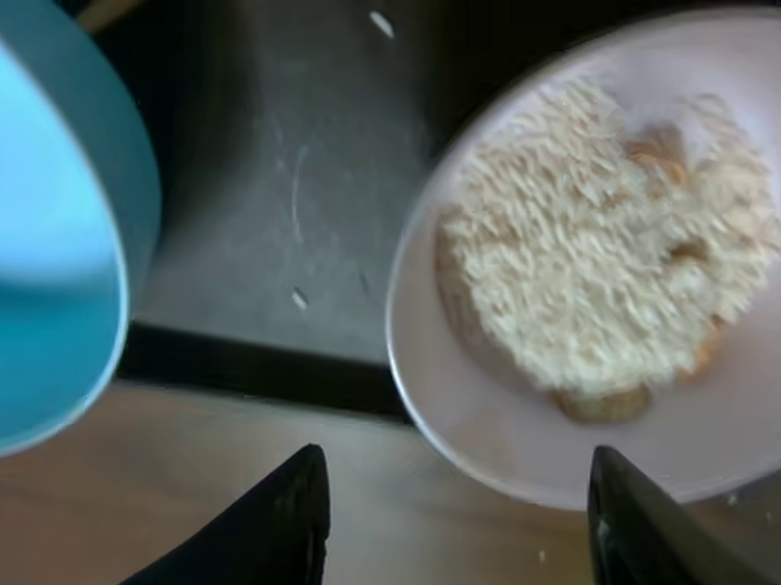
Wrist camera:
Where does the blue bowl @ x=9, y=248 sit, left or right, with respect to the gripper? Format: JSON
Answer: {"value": "left"}
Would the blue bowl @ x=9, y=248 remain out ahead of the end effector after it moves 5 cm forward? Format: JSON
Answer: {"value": true}
